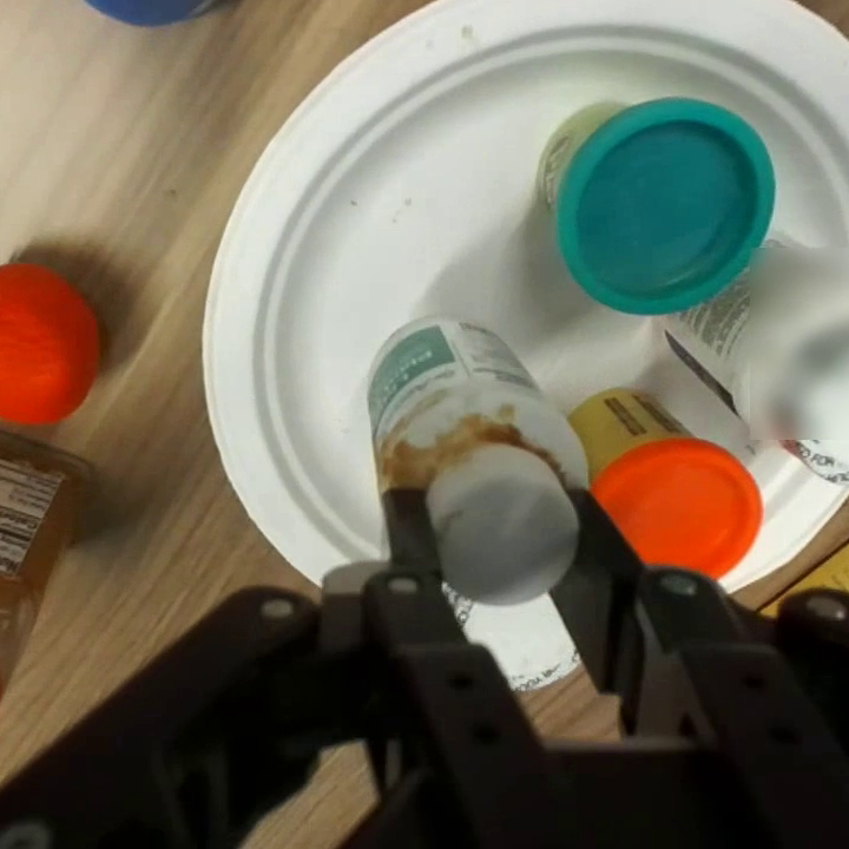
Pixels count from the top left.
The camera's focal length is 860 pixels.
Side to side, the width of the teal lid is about 5.2 cm.
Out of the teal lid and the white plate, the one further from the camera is the white plate.
